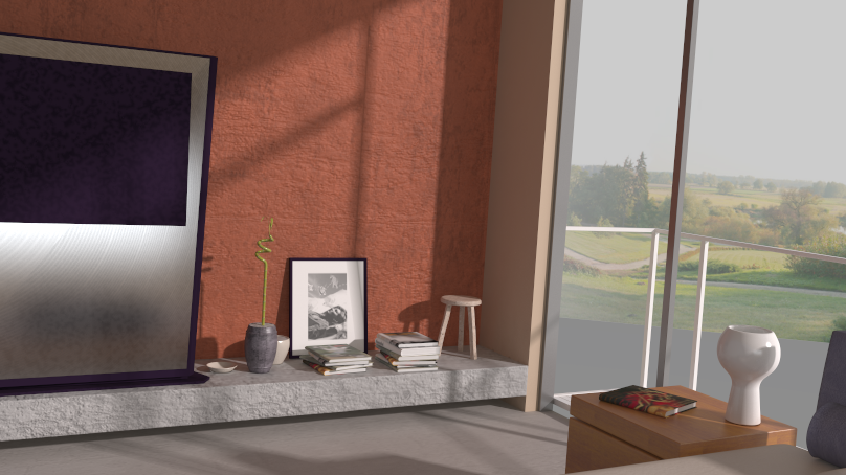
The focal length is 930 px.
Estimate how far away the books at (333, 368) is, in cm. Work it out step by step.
Edge pixels: (302, 361), (372, 365)
Actual span: about 38.1 cm
Span in pixels = sqrt((372 - 302)^2 + (365 - 361)^2) = 70 px
Distance from the camera = focal length * actual span / span in pixels = 930 * 38.1 / 70 = 506.2 cm
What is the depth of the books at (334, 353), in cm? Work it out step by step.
Edge pixels: (308, 354), (368, 354)
Actual span: about 32.2 cm
Span in pixels = 368 - 308 = 60 px
Distance from the camera = focal length * actual span / span in pixels = 930 * 32.2 / 60 = 499.1 cm
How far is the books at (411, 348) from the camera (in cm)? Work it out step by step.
Edge pixels: (376, 347), (439, 346)
Actual span: about 35.1 cm
Span in pixels = sqrt((439 - 376)^2 + (347 - 346)^2) = 63 px
Distance from the camera = focal length * actual span / span in pixels = 930 * 35.1 / 63 = 518.1 cm
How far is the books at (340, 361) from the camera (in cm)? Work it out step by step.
Edge pixels: (301, 358), (371, 360)
Actual span: about 37.6 cm
Span in pixels = sqrt((371 - 301)^2 + (360 - 358)^2) = 70 px
Distance from the camera = focal length * actual span / span in pixels = 930 * 37.6 / 70 = 499.5 cm
